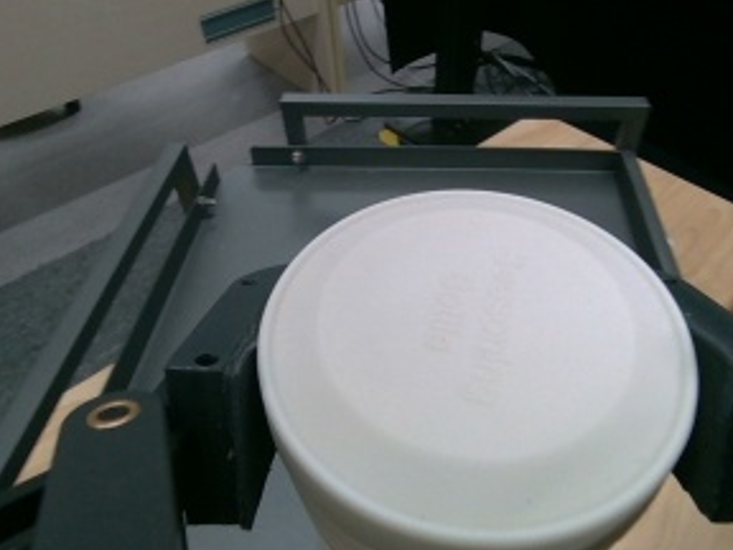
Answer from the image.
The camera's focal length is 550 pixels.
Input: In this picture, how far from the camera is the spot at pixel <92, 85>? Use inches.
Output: That's 58.6 in.
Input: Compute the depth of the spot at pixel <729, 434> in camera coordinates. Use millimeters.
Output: The depth is 70 mm.
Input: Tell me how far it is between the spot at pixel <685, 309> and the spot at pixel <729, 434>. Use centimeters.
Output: ~2.0 cm
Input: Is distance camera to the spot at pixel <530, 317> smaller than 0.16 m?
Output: Yes
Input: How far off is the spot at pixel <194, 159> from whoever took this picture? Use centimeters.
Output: Depth: 185.1 cm.
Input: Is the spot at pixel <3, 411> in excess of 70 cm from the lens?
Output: Yes
